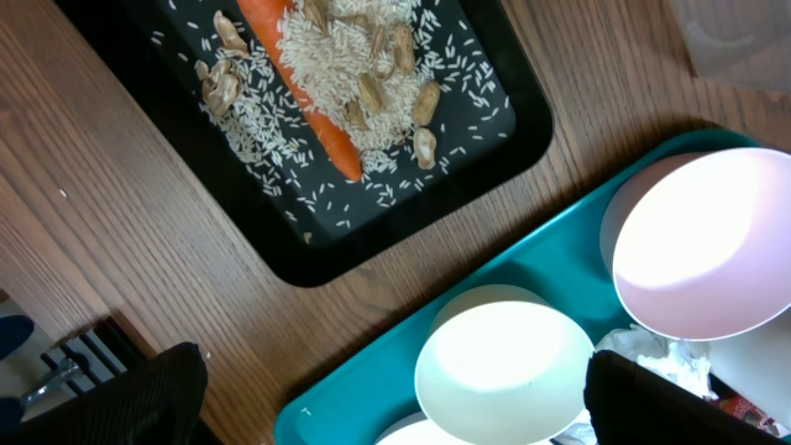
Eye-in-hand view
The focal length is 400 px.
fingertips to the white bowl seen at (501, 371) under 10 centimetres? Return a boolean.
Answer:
false
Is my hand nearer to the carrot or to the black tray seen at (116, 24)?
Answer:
the carrot
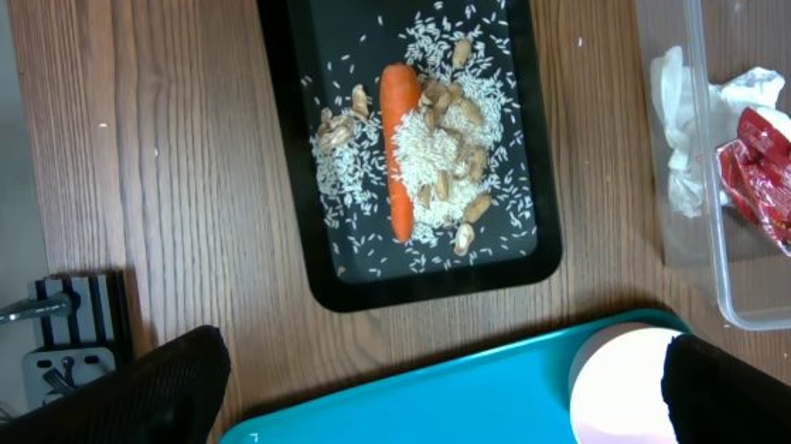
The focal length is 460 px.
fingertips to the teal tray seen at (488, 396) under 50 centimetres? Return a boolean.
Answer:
true
